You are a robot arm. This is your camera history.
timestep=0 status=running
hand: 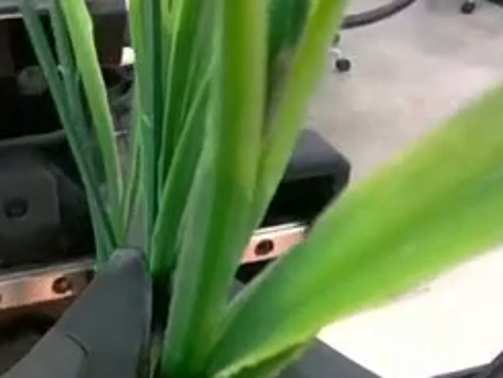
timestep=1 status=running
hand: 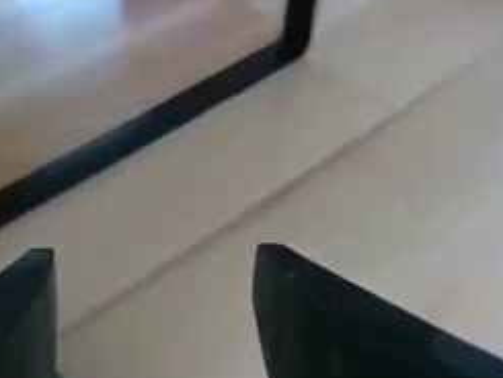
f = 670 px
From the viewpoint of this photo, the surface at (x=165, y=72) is 214 millimeters away.
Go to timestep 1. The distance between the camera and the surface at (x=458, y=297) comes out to 158 millimeters.
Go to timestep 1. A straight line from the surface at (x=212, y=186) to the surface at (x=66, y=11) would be 110 millimeters long.
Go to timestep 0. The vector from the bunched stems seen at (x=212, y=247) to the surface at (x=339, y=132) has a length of 2815 millimeters.
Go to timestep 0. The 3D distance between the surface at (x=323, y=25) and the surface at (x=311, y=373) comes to 41 millimeters.
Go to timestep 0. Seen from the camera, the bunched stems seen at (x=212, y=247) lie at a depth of 84 millimeters.
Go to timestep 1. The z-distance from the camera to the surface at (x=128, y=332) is 141 millimeters.
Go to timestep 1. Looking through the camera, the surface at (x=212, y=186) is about 177 millimeters away.
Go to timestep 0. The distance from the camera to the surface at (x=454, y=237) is 64 millimeters.
